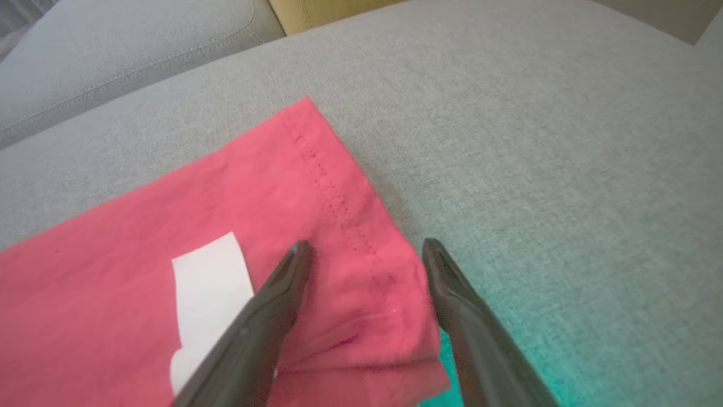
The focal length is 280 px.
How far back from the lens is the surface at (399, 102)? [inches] It's about 6.5 inches away.
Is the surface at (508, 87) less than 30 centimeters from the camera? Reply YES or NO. YES
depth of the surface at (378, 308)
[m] It's roughly 0.092 meters from the lens.
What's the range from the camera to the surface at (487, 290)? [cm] 10.2 centimeters, roughly.
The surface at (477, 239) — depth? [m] It's 0.112 meters away.
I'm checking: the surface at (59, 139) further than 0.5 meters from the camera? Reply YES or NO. NO
